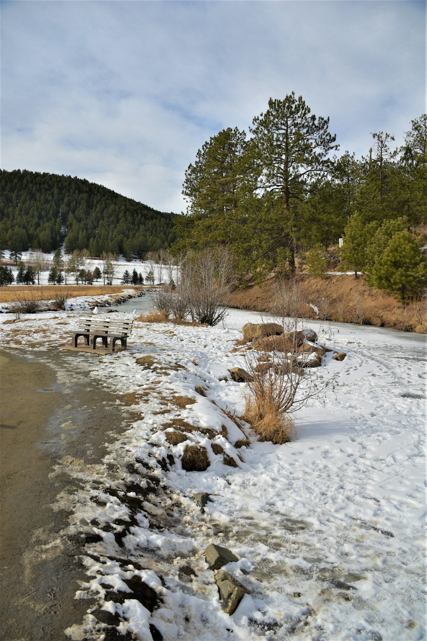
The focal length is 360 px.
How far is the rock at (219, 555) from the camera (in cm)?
312.9
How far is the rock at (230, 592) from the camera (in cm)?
273.0
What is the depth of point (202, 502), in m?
4.09
